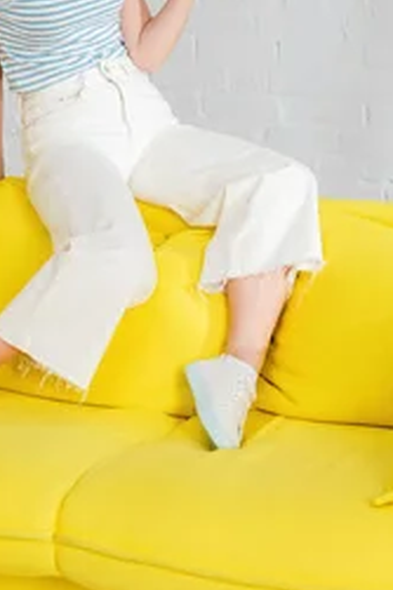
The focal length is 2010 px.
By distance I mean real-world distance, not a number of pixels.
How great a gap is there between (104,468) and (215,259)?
60cm

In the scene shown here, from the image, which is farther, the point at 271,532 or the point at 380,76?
the point at 380,76

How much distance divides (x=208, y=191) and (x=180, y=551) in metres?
0.99

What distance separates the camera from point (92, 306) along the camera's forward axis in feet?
12.4

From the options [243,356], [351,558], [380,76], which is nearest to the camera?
[351,558]

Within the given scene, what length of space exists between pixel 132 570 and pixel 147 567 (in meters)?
0.03

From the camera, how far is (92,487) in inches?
134

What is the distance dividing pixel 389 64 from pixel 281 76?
34 centimetres

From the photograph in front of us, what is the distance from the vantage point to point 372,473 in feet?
10.9

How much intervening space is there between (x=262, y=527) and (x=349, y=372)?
0.57 meters

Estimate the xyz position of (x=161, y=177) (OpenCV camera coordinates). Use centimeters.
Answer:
(-7, -24, 410)

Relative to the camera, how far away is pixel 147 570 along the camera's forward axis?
130 inches

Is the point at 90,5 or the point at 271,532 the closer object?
the point at 271,532

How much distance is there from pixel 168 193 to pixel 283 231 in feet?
1.03

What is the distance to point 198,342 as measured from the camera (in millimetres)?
3857

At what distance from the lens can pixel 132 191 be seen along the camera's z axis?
13.6ft

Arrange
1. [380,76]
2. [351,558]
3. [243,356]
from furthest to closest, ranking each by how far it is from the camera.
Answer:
[380,76], [243,356], [351,558]

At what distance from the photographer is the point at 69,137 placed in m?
4.12

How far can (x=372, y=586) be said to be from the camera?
10.2 ft

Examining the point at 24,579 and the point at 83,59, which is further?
the point at 83,59

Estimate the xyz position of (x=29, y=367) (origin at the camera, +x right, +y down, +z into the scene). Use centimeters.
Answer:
(-33, 14, 397)

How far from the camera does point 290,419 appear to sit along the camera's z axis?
3.77m

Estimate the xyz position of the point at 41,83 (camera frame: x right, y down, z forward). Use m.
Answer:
(-0.32, -0.44, 4.19)
